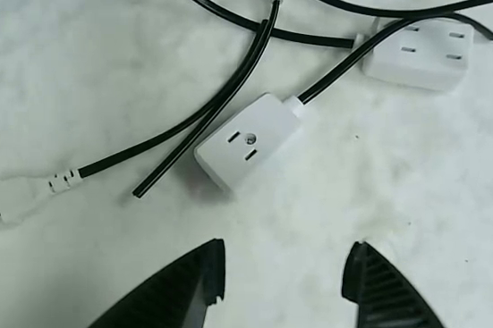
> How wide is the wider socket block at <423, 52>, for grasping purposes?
About 0.043 m.
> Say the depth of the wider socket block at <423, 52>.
About 0.197 m.
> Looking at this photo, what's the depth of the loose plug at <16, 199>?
About 0.193 m.
